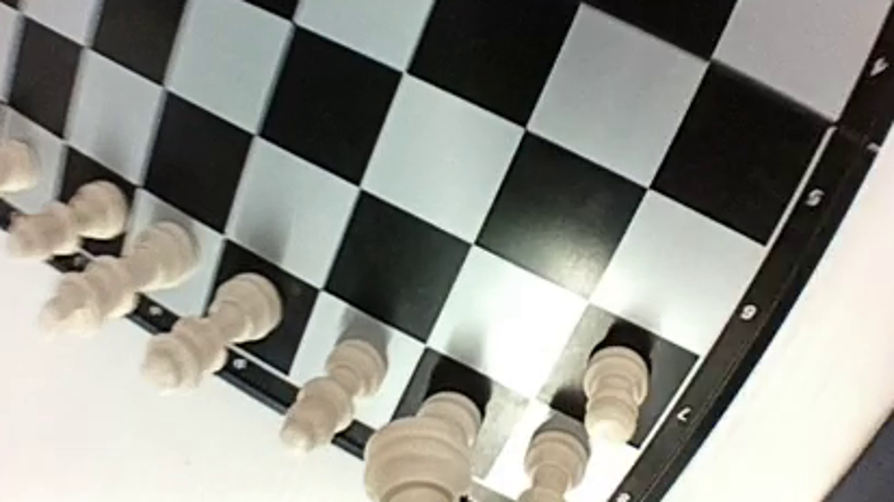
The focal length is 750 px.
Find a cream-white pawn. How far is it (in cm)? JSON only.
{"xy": [96, 297], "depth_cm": 16.8}
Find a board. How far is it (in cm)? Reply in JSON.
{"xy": [501, 7], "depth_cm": 16.6}
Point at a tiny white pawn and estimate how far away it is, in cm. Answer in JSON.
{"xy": [245, 310], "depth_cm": 19.0}
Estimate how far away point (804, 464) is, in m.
0.183
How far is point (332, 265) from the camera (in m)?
0.194
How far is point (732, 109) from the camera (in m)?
0.155
